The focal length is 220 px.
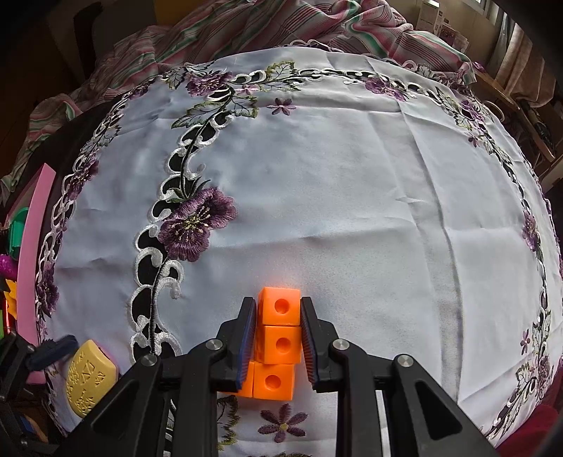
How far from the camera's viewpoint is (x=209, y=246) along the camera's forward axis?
0.142 meters

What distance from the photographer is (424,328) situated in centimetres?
11.5

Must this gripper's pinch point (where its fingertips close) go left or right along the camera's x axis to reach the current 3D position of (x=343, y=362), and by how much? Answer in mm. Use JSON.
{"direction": "right", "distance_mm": 24}

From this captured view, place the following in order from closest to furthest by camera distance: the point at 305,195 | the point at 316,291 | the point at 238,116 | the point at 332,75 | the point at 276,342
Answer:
the point at 276,342, the point at 316,291, the point at 305,195, the point at 238,116, the point at 332,75

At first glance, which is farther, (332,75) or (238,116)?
(332,75)

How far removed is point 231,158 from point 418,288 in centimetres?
17.7

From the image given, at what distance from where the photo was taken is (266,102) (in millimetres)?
194

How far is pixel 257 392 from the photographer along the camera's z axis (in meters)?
0.090

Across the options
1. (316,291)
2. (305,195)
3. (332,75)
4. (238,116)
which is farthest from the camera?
(332,75)

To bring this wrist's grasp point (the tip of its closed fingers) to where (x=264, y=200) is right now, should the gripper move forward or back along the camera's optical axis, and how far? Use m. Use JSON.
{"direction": "forward", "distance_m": 0.024}

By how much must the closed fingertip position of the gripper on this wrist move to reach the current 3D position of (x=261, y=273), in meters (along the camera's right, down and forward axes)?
(-0.011, -0.019, 0.006)

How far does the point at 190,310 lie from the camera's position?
0.418 feet

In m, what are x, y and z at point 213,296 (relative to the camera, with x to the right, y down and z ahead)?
(-0.040, 0.032, 0.131)

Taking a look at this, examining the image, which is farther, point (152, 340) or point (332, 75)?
point (332, 75)

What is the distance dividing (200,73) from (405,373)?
0.377 meters

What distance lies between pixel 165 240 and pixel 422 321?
0.629ft

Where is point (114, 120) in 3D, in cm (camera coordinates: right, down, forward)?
(-24.2, -18.7, 21.2)

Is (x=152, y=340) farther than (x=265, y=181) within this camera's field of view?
No

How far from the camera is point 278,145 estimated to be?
0.172m

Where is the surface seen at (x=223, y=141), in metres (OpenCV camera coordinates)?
(-0.048, -0.094, 0.176)

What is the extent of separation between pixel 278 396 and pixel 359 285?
82 mm

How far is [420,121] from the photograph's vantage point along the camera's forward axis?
0.183m

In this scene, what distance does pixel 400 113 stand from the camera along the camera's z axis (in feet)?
0.611

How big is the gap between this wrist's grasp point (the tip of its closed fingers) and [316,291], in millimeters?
25

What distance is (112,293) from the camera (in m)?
0.130

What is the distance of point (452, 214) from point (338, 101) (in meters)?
0.165

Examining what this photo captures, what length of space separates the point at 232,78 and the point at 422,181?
0.843 feet
